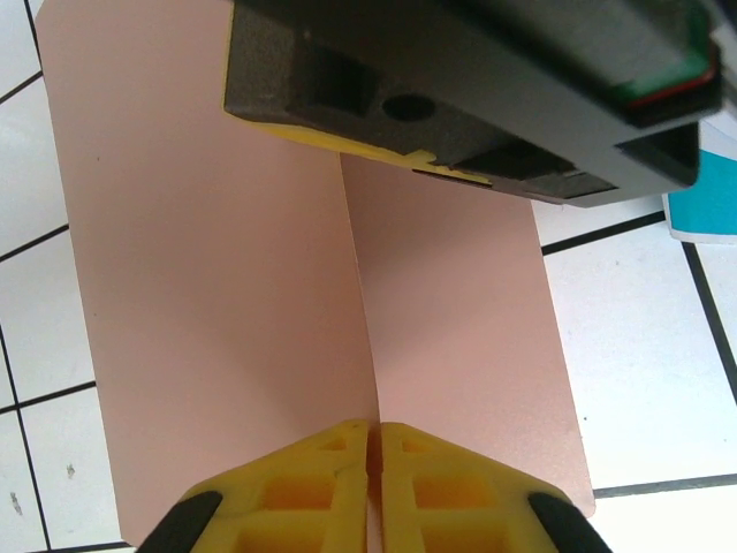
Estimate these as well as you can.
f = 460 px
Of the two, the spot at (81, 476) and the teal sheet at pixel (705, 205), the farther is the spot at (81, 476).
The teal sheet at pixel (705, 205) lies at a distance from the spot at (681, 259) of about 0.021 metres.
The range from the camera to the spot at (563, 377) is 0.184 metres.
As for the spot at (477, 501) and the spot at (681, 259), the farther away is the spot at (681, 259).
